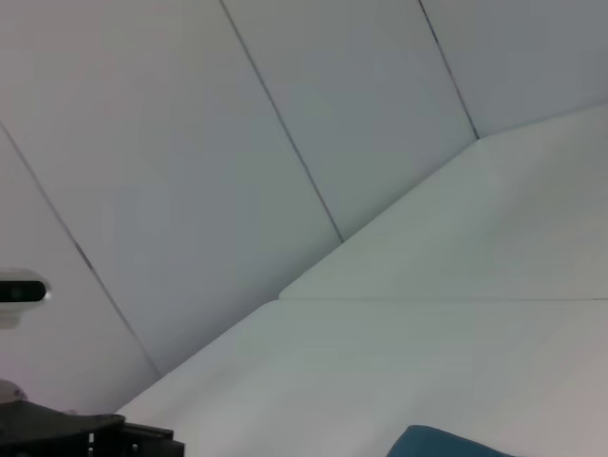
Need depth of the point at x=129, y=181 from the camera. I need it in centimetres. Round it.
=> It's 98 cm away.
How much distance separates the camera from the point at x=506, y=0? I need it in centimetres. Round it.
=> It's 113 cm away.
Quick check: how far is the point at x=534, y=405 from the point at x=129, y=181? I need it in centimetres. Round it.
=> Estimated: 69 cm.
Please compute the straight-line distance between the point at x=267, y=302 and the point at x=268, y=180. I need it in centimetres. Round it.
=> approx 21 cm
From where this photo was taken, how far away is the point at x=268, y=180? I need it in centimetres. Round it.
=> About 109 cm.
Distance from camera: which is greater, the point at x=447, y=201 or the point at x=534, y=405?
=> The point at x=447, y=201, it's more distant.
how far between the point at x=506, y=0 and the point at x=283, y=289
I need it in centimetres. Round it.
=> It comes to 63 cm.
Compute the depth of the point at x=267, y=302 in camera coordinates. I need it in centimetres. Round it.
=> It's 108 cm away.
